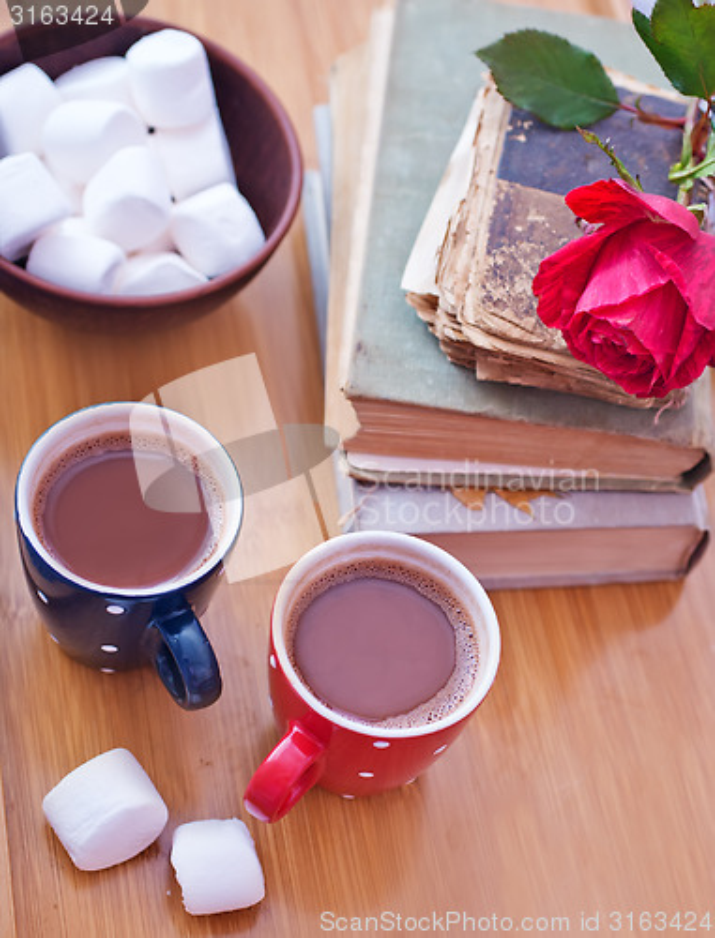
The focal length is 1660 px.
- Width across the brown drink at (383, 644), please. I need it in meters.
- Something like 0.068 m.
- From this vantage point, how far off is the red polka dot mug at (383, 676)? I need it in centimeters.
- I'd estimate 57.4 cm.
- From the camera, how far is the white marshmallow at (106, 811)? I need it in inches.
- Somewhere near 22.1 in.
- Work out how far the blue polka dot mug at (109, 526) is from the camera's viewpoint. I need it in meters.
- 0.579 m, roughly.
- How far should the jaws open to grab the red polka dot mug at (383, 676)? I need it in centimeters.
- I'd put it at 7.5 cm.
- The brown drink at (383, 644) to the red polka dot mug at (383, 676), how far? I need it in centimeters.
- Around 1.2 cm, point to point.
